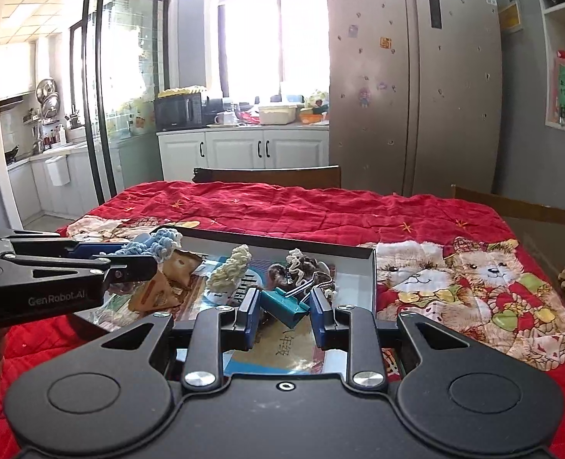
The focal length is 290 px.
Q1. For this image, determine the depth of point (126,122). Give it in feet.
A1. ~6.2 feet

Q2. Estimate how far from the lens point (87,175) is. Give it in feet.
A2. ~7.1 feet

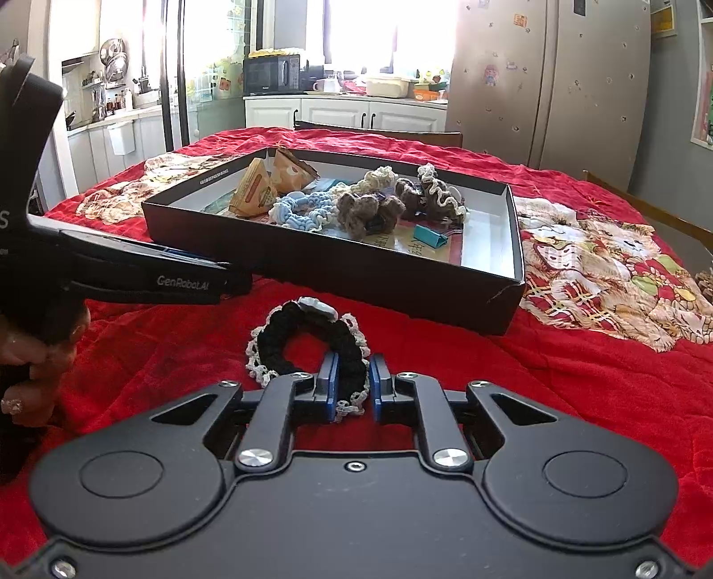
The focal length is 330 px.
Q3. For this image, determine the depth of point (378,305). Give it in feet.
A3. ~0.7 feet

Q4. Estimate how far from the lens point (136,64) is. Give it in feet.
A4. ~8.3 feet

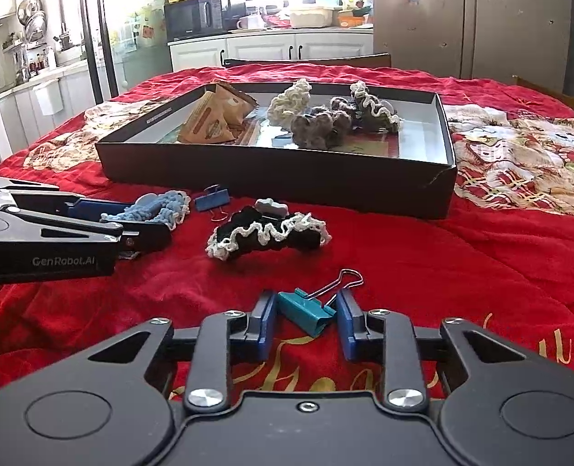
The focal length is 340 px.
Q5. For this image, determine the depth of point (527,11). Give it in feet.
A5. ~3.0 feet

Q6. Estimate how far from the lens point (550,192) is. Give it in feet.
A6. ~0.8 feet

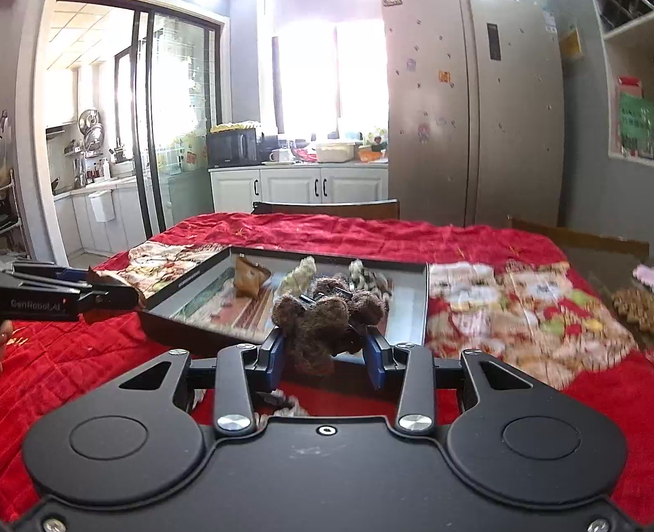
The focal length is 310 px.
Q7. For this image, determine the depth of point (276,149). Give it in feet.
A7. ~6.9 feet

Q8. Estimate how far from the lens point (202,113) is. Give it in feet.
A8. ~7.1 feet

